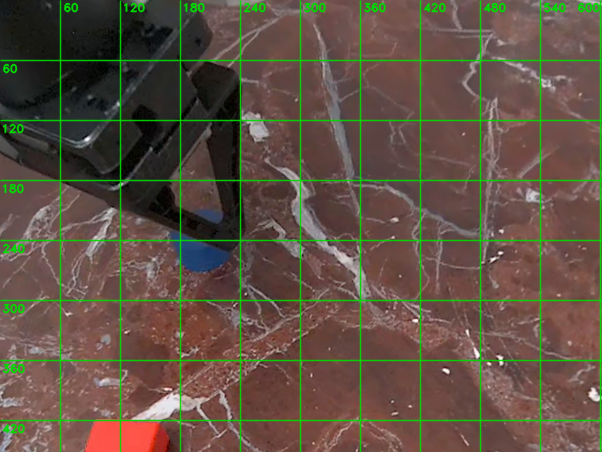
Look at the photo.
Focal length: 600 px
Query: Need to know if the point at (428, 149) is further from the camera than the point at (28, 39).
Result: yep
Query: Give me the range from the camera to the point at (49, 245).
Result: The depth is 36.1 centimetres.
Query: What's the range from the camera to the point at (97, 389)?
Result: 28.5 centimetres, roughly.
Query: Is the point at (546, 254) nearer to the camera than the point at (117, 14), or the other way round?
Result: The point at (117, 14), it seems.
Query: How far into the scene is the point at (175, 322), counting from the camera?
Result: It's roughly 30.8 centimetres from the lens.
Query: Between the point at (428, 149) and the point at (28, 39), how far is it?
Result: The distance is about 23.7 centimetres.
